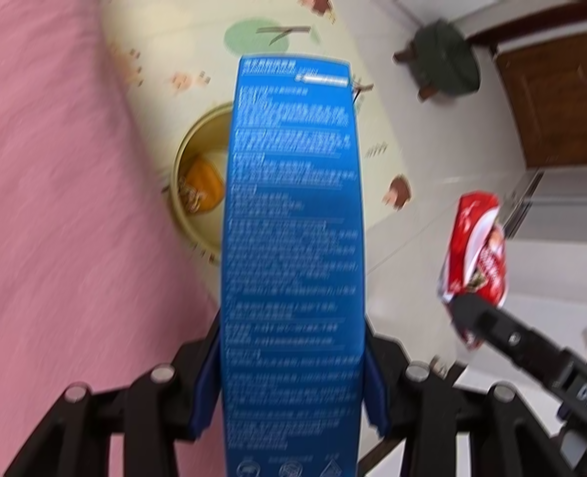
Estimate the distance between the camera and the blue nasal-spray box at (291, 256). It's about 9.4 cm away.
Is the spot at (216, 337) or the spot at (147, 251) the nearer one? The spot at (216, 337) is the nearer one.
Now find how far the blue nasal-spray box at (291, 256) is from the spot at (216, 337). approx 3.6 cm
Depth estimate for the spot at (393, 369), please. The depth is 8.1 cm.
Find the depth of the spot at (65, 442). I'd say 4.3 cm.
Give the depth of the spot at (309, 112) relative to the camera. 10.4 cm from the camera.
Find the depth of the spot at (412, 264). It's 109.1 cm away.
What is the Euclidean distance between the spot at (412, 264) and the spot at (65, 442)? It's about 116.4 cm.
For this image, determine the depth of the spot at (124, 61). It's 57.2 cm away.
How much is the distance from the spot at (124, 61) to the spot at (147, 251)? About 67.0 cm, straight-line.
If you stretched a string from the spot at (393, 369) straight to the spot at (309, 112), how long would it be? Around 9.0 cm.
